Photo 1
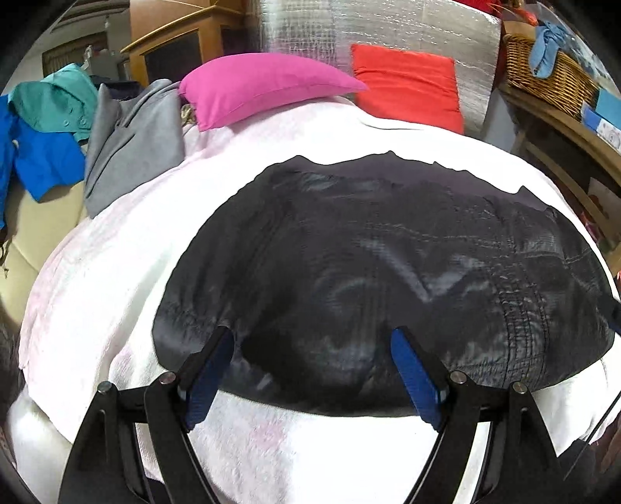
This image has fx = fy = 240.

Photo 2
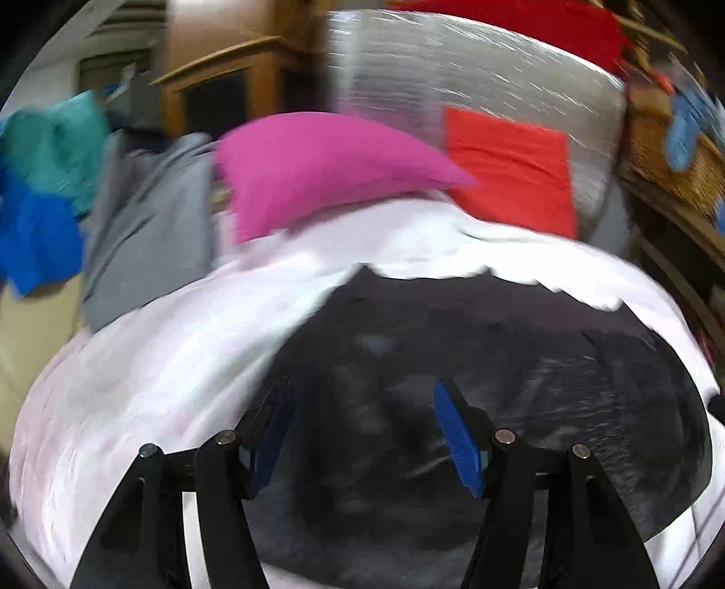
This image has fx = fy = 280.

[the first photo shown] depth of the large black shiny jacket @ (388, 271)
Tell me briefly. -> Depth: 15.2 centimetres.
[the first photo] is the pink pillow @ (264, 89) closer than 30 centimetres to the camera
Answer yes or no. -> no
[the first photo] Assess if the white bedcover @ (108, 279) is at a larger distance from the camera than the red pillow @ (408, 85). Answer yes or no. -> no
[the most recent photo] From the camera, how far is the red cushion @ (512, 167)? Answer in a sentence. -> Its depth is about 59.4 centimetres.
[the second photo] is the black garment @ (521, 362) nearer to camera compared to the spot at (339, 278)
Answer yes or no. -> yes
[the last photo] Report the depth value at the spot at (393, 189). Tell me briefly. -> Maybe 37.8 centimetres.
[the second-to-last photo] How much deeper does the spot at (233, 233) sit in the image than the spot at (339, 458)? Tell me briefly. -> Around 5.4 centimetres deeper.
